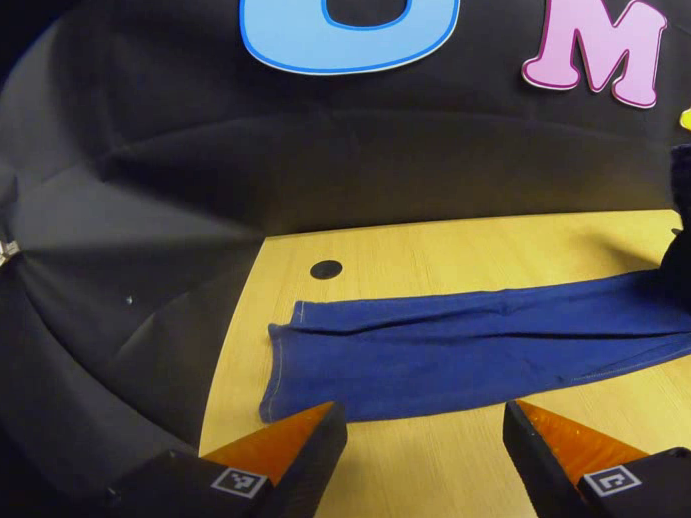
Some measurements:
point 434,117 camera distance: 16.8 in
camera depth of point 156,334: 21.4 in
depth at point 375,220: 23.8 in
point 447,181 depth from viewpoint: 20.6 in
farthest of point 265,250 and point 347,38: Point 265,250
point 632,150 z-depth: 16.6 in
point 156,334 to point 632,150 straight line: 41.4 in
